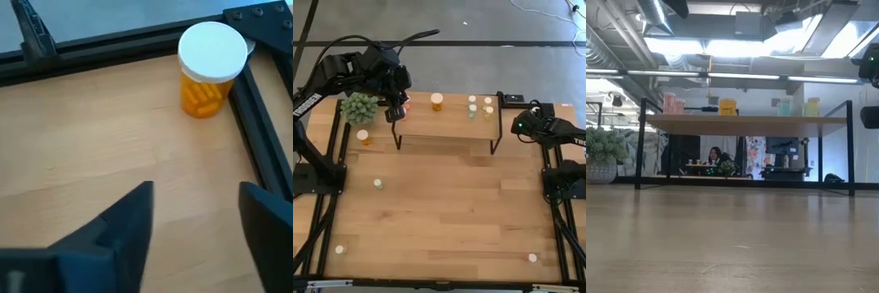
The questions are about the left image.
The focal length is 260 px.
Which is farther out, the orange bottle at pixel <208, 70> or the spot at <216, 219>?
spot at <216, 219>
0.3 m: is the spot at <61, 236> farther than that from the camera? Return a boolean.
false
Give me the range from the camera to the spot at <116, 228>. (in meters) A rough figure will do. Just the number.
0.07
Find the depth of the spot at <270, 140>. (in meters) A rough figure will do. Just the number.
0.19
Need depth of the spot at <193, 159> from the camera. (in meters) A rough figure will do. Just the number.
0.21
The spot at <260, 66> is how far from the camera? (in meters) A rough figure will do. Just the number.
0.24
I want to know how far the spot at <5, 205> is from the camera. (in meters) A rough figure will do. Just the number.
0.21
